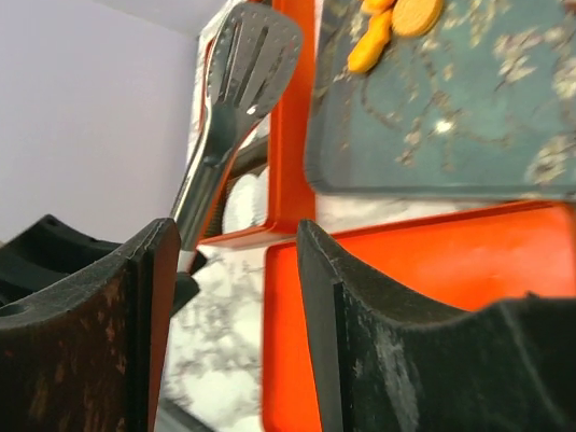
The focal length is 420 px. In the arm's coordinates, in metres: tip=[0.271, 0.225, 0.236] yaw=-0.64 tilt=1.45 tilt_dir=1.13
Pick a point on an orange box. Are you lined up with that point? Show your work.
Orange box: at (291, 195)
Going straight down, the gripper lands at: (555, 289)
Offset right in the image ≈ -0.202 m
Offset up in the image ≈ 0.132 m
Image right, in the arm's axes = (cos(yaw), sin(yaw)) = (cos(-0.64), sin(-0.64)) = (0.802, -0.597)
Image up, in the arm's axes = (-sin(yaw), cos(yaw)) = (0.597, 0.802)
Move = offset right × image right + offset up × image up = -0.202 × (0.802, -0.597) + 0.132 × (0.597, 0.802) = (-0.083, 0.226) m
Goal = tip + move = (0.271, 0.225) + (-0.083, 0.226) = (0.188, 0.451) m
Length of the move = √((-0.083)² + 0.226²) = 0.241 m
Lined up (within 0.02 m)? 0.241 ≥ 0.02, so no
